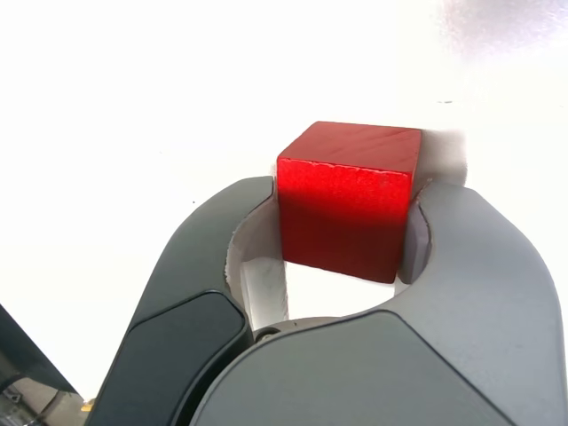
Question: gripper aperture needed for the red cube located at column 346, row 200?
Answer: 0.039 meters.

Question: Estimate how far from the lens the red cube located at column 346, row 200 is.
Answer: 0.102 meters.

